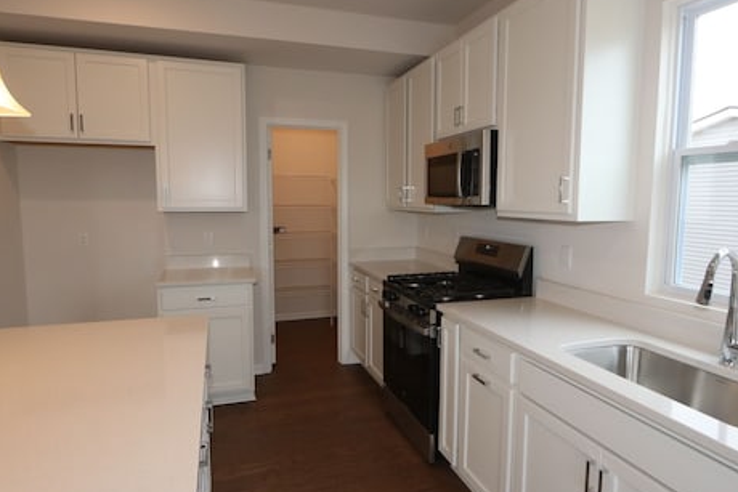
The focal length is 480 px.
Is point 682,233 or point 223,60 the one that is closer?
point 682,233

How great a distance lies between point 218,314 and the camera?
3.39 metres

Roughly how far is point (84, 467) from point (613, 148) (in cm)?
207

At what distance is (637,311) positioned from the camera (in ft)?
6.54

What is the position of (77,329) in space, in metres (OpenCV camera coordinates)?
(-1.23, 0.35, 2.10)

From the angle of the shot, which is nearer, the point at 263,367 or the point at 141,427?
the point at 141,427

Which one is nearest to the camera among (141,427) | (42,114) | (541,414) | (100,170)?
(141,427)

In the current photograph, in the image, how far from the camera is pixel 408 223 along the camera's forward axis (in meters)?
4.32

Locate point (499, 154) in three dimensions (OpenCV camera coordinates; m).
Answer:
(0.68, -0.47, 2.41)

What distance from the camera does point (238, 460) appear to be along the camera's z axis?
2728 mm

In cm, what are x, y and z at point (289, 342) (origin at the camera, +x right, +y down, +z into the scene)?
(-80, 99, 496)

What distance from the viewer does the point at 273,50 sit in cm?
341

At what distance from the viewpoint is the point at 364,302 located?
3784mm

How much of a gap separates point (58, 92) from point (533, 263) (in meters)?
3.15

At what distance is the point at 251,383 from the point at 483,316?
1977mm

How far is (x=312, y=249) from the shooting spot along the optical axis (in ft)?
19.7

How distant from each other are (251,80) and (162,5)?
35.5 inches

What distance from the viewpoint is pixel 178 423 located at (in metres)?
1.23

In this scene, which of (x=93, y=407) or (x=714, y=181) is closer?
(x=93, y=407)

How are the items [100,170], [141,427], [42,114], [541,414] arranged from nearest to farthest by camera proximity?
[141,427] → [541,414] → [42,114] → [100,170]

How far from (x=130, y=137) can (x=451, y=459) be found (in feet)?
9.41

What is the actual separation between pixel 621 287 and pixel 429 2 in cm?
218

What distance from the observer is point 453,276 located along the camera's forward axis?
324 centimetres
